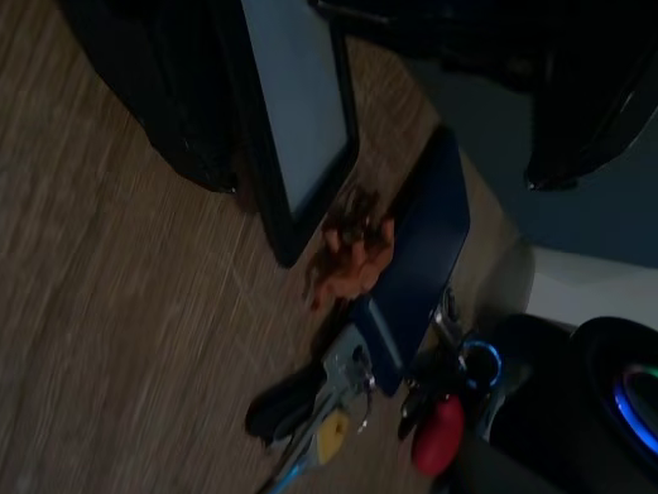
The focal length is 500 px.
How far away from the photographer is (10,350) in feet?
0.283

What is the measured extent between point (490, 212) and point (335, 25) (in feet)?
0.701

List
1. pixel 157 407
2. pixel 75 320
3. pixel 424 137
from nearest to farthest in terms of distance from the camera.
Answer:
pixel 75 320, pixel 157 407, pixel 424 137

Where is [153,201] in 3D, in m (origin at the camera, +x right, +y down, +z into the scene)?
(-0.037, -0.009, 0.104)

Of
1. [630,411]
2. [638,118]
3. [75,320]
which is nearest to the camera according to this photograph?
[638,118]

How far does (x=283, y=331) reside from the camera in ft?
0.504

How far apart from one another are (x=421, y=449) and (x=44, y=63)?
259 mm

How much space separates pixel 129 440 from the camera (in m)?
0.112

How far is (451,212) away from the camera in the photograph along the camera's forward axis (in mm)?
236

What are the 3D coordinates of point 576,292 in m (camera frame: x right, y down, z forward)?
(0.238, 0.044, 0.479)

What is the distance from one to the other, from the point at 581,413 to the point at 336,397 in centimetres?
19.3

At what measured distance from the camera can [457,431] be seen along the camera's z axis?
0.936ft

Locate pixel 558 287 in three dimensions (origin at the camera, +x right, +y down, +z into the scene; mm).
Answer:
(224, 39, 485)

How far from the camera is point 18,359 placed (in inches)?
3.46

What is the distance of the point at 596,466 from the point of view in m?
0.272

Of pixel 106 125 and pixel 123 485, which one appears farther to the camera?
pixel 123 485

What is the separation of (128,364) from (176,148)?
0.050 m

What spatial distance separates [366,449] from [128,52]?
20.1cm

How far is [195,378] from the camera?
125mm

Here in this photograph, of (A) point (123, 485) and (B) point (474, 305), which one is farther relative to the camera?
(B) point (474, 305)

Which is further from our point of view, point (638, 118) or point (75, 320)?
point (75, 320)

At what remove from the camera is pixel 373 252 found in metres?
0.164
